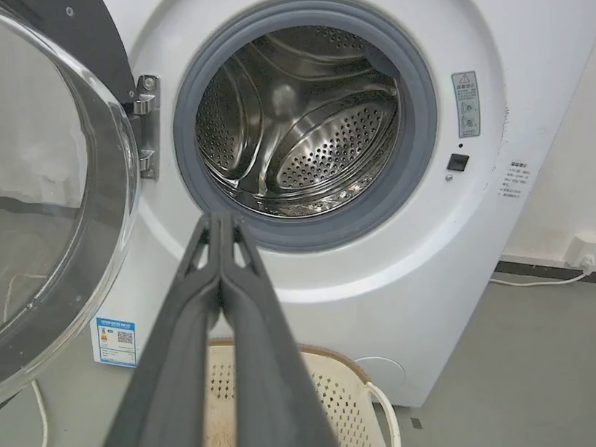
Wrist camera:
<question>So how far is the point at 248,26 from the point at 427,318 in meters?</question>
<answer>0.488 m</answer>
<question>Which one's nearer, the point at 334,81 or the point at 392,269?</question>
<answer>the point at 392,269</answer>
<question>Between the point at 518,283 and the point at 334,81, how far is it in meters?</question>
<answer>0.860 m</answer>
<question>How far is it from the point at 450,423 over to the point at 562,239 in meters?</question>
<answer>0.771 m</answer>
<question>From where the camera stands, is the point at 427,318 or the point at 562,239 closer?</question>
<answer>the point at 427,318</answer>
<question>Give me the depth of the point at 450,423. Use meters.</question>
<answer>0.727 m</answer>
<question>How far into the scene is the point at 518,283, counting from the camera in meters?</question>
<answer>1.201 m</answer>
